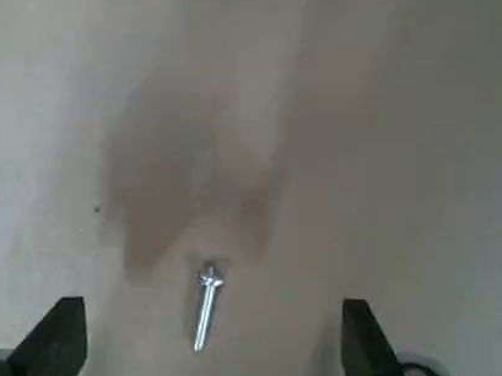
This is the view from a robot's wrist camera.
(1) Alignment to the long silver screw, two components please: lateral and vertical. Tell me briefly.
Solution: 0.3 cm to the left and 0.4 cm up.
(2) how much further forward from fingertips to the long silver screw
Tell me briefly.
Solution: Approx. 1.5 cm.
